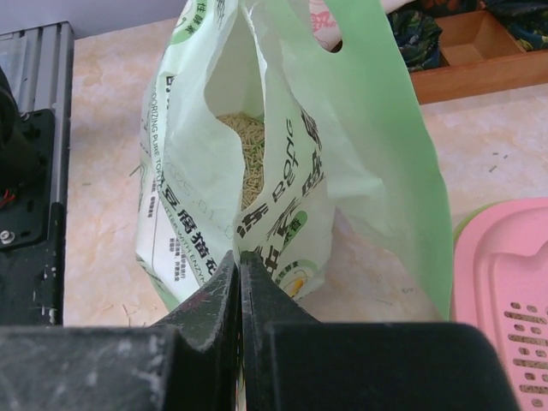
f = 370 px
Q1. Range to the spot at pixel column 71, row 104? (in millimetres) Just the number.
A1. 482

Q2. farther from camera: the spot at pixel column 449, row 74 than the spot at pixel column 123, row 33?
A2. No

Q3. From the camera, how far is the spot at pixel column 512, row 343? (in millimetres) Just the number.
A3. 216

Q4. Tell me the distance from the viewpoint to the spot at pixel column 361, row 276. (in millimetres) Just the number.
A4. 344

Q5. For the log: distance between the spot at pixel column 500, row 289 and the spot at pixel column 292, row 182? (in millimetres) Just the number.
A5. 161

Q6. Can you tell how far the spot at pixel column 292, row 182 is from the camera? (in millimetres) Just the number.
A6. 161

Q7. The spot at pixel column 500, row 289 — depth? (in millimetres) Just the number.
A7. 232

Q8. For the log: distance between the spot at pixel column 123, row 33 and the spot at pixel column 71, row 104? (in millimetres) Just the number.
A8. 160

